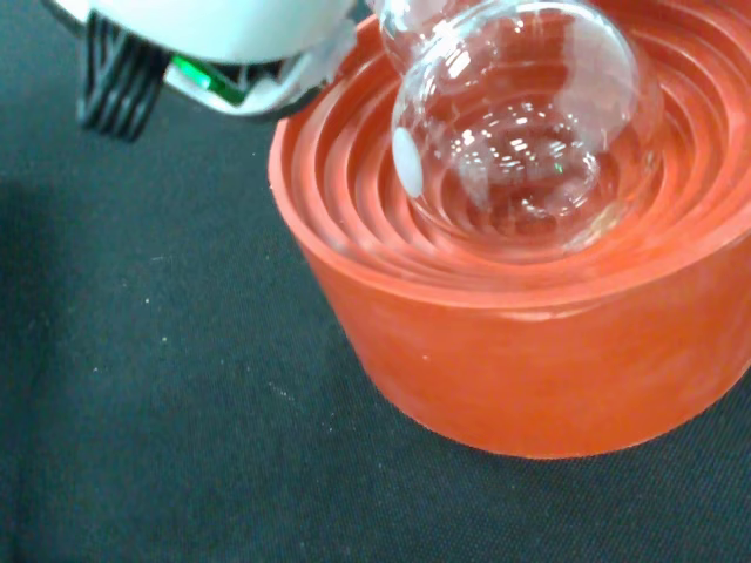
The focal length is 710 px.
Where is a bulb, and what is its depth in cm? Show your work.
Pixel: (530, 106)
Opposite edges: (392, 131), (662, 131)
Apparent size = 662 − 392 = 270 px
True size ≈ 4.8 cm
Distance from the camera = focal length × true size ÷ apparent size = 710 × 4.8 ÷ 270 = 12.6 cm
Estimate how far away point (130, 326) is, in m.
0.188
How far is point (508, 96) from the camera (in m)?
0.129
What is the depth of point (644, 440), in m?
0.133
